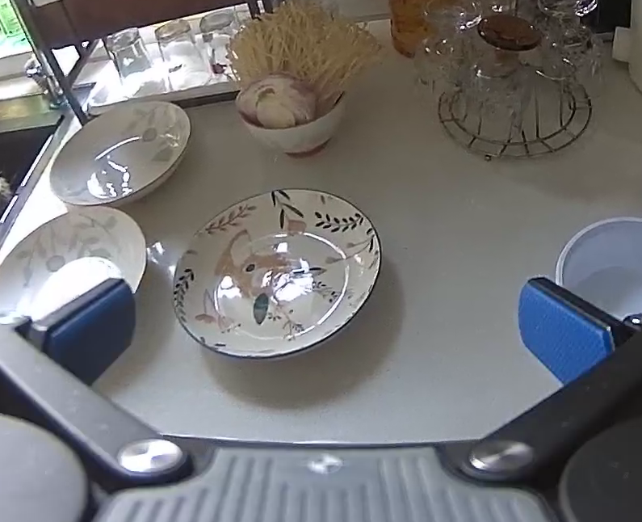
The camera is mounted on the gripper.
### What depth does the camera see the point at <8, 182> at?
It's roughly 859 mm from the lens.

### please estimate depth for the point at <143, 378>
It's 496 mm away.

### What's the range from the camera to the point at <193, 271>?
Roughly 537 mm.

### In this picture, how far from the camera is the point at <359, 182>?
593 mm from the camera.

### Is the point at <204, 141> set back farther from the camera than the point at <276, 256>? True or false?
True.

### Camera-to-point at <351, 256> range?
Roughly 518 mm.

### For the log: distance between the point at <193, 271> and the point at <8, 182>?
It comes to 515 mm.

